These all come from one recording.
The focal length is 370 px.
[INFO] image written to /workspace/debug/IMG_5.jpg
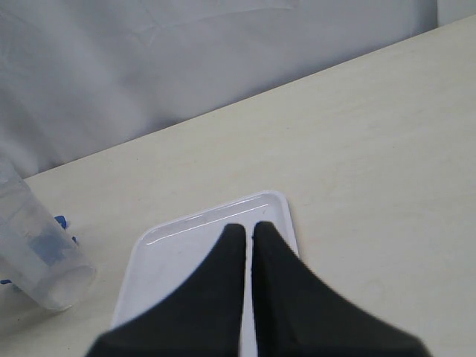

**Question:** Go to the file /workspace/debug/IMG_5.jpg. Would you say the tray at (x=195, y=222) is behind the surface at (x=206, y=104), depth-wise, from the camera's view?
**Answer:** No.

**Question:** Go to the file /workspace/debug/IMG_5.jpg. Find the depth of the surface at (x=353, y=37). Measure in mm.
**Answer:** 666 mm.

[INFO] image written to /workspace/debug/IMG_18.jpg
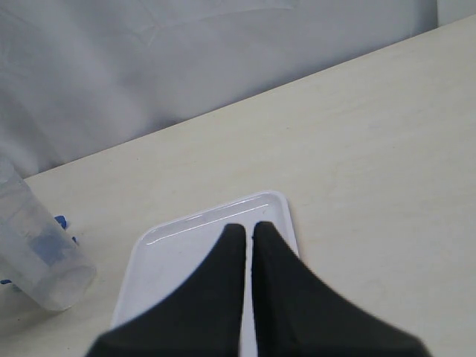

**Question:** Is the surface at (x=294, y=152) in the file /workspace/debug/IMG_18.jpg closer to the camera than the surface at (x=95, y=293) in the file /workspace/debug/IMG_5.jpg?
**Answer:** No.

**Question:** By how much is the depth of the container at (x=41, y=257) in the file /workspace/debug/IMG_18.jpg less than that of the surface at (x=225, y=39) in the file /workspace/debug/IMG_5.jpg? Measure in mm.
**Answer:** 265 mm.

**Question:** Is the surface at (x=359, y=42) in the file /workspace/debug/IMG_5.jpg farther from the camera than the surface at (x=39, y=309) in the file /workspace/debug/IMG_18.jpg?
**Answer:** Yes.

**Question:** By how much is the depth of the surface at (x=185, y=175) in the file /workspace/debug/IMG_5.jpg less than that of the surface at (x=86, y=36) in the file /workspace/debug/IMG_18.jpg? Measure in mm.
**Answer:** 89 mm.

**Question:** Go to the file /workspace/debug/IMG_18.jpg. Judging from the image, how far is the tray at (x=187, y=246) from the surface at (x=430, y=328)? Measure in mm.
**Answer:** 257 mm.

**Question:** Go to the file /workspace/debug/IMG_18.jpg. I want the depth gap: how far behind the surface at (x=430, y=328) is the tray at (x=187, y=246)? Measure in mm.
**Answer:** 167 mm.

